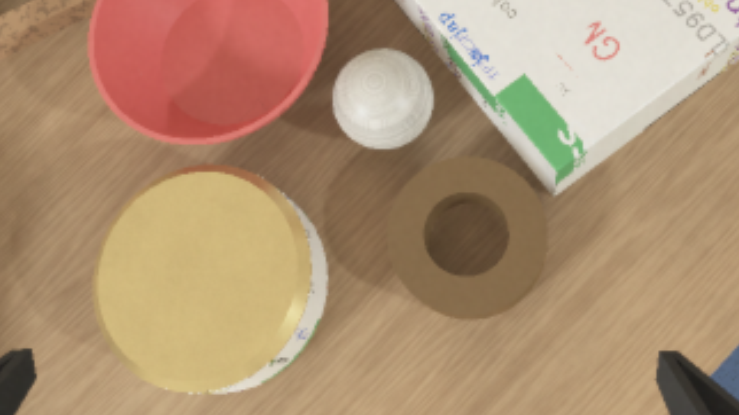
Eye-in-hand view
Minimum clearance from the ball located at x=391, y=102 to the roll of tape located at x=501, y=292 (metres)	0.013 m
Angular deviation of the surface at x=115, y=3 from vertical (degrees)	22°
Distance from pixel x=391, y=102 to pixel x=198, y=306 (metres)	0.103 m
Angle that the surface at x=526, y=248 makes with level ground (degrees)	0°
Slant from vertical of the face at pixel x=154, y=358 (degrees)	89°
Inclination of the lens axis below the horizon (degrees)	74°
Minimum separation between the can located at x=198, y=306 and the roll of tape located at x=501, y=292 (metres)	0.027 m
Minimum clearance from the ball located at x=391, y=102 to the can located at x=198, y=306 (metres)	0.034 m
